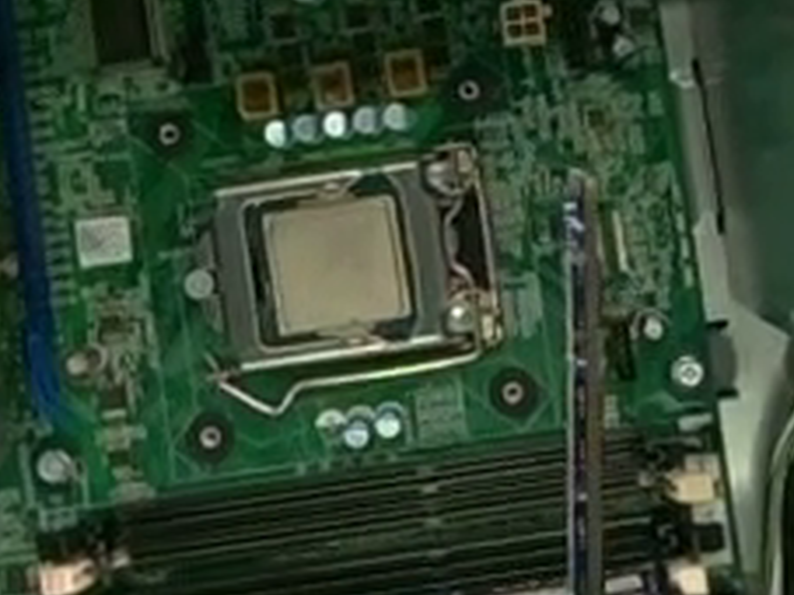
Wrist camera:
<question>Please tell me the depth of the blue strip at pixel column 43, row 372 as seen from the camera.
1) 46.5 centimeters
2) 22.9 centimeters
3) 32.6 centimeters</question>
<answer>3)</answer>
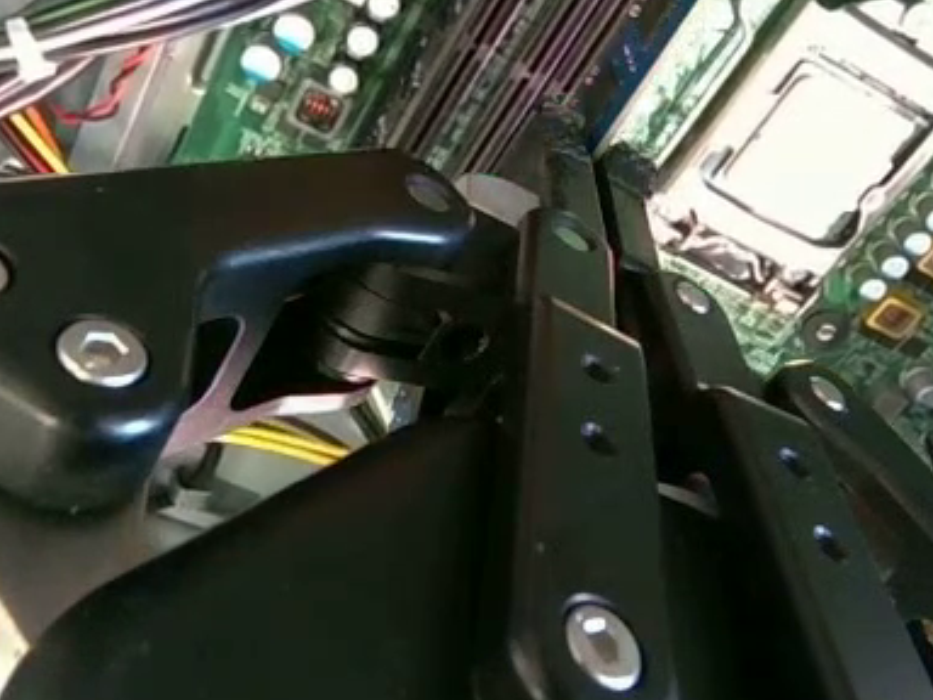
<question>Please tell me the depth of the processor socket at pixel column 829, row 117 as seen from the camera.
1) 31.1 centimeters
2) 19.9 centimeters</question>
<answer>2)</answer>
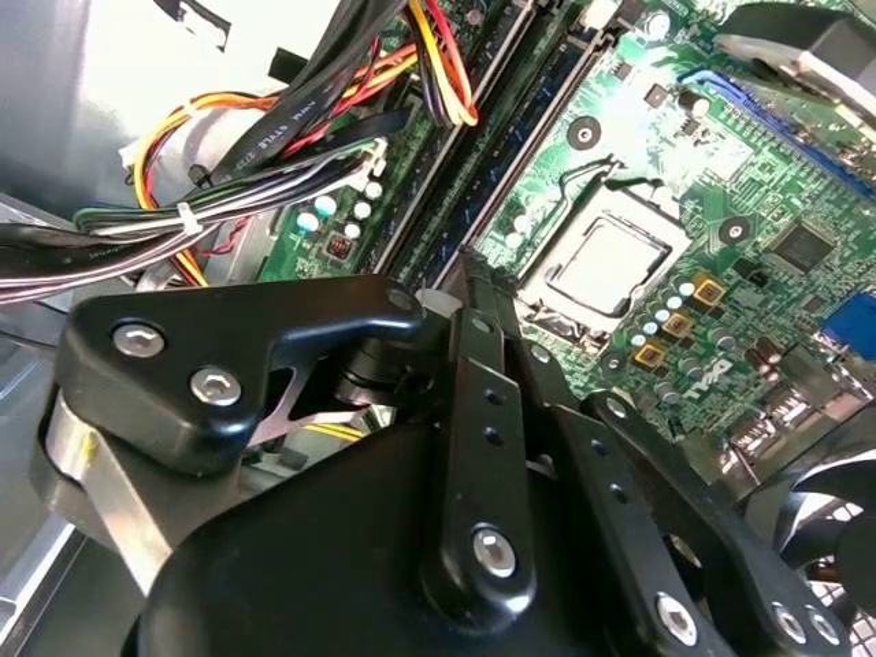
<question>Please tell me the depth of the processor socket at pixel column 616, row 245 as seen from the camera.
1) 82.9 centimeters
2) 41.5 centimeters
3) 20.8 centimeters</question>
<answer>3)</answer>
